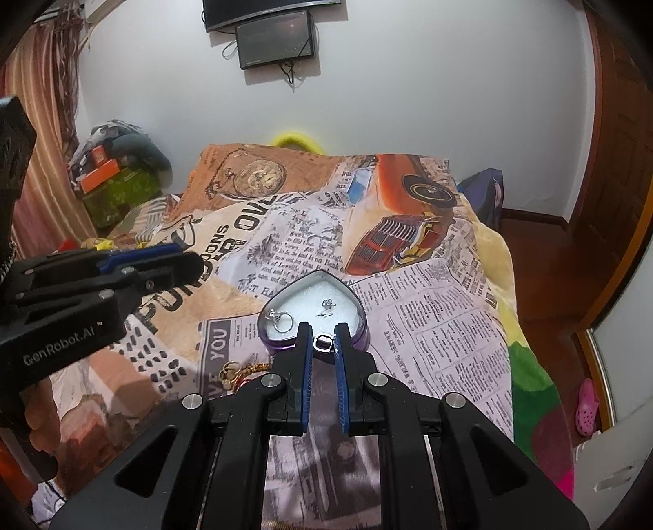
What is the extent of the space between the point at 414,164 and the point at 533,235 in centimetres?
134.4

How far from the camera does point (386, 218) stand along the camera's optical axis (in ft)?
1.271

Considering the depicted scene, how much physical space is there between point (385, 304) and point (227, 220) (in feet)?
0.895

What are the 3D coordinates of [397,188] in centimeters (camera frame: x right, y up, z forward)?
(19.4, 20.0, 57.7)

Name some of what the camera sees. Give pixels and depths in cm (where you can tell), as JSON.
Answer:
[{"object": "stone-set ring", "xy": [282, 321]}, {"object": "wall-mounted screen", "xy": [275, 39]}, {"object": "bed", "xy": [441, 326], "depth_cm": 22.6}, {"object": "gold rings", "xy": [230, 373]}, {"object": "pink shoe", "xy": [588, 401]}, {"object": "small silver ring", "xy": [324, 341]}]

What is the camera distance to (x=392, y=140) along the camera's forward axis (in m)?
1.207

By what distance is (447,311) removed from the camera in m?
0.239

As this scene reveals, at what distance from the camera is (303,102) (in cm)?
112.3

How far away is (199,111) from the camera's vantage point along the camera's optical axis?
3.841 feet

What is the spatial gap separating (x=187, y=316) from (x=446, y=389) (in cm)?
27.2

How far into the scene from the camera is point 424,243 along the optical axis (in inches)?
13.61

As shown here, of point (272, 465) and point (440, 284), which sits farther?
point (440, 284)

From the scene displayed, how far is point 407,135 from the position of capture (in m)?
1.172

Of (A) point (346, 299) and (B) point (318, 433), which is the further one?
(A) point (346, 299)

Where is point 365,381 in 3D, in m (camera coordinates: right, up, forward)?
(0.015, -0.037, 0.077)

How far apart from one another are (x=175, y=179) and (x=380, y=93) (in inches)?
56.01

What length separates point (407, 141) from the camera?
3.922 ft

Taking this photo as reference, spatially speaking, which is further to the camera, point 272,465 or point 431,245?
point 431,245
